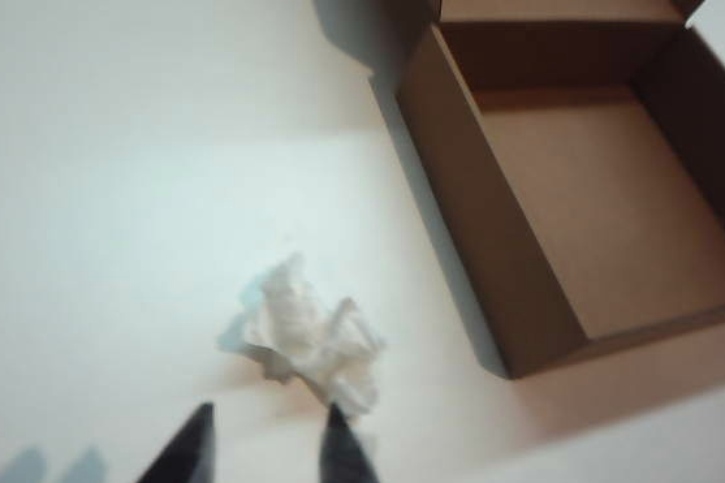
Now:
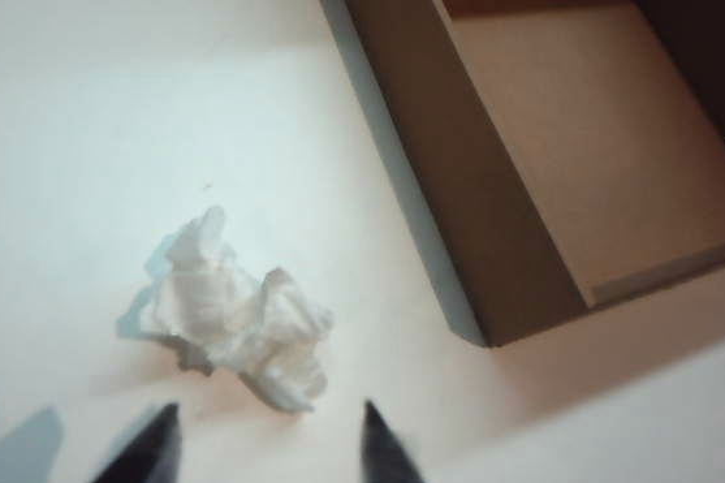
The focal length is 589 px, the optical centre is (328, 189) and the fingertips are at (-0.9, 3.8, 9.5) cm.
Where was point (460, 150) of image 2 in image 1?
[488, 217]
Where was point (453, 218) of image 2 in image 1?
[482, 271]
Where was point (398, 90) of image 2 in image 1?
[439, 168]
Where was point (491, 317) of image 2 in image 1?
[513, 354]
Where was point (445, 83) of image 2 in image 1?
[477, 164]
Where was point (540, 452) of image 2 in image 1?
[549, 468]
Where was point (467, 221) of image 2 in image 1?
[494, 274]
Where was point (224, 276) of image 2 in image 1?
[307, 302]
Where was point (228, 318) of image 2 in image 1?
[309, 335]
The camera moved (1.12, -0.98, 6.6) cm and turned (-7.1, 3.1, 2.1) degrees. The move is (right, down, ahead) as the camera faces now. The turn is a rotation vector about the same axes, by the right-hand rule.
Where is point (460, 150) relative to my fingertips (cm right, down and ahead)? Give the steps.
Same point in image 1: (488, 217)
Lens distortion: small
Corrected for the turn = (488, 217) rotated by (7.1, -3.1, -2.1) degrees = (454, 139)
Shift in y = 139 − 150 = -11 px
Pixels from centre = 139 − 189 = -50 px
Depth = (focal length × move down − pixels from centre × move ahead) / shift = (589 × (-0.98) − (-50) × 6.6) / (-11) = (-577.22 − (-330)) / (-11) = -247.22 / (-11) = 22.5 cm
Right of the camera = (x − centre x) × depth / focal length = (460 − 328) × 22.5 / 589 = 5.0 cm
Down from the camera = (y − centre y) × depth / focal length = (150 − 189) × 22.5 / 589 = -1.5 cm
Offset = (right, down, depth) − fingertips = (5.0, -1.5, 22.5) − (-0.9, 3.8, 9.5) = (5.9, -5.3, 13.0) cm
Between the fingers? no
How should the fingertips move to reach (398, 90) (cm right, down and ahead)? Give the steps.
Same point in image 1: (439, 168)
Lens distortion: small
Corrected for the turn = (439, 168) rotated by (7.1, -3.1, -2.1) degrees = (405, 91)
Shift in x = 405 − 398 = 7 px, too small to triangulate
Depth ≈ 26.8 cm
Right of the camera = (x − centre x) × depth / focal length = (398 − 328) × 26.8 / 589 = 3.2 cm
Down from the camera = (y − centre y) × depth / focal length = (90 − 189) × 26.8 / 589 = -4.5 cm
Offset = (right, down, depth) − fingertips = (3.2, -4.5, 26.8) − (-0.9, 3.8, 9.5) = (4.1, -8.3, 17.3) cm
Between the fingers? no
